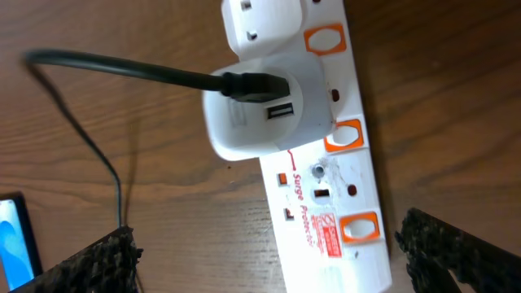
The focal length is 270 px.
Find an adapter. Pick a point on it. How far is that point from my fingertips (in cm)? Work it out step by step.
Where the fingertips would meet: pixel (257, 242), depth ≈ 9.5 cm
Adapter: pixel (254, 129), depth ≈ 13.1 cm
Forward = object depth − fingertip depth = 13.1 − 9.5 = 3.6 cm
Right of the fingertips ≈ -0.2 cm
Down from the fingertips ≈ -4.2 cm
Straight-line distance = √(forward² + right² + down²) = √(3.6² + (-0.2)² + (-4.2)²) = 5.5 cm
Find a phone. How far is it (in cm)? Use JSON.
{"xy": [19, 252], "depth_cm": 32.9}
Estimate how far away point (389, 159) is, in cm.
16.2
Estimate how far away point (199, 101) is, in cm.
21.0
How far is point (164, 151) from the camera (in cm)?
23.0
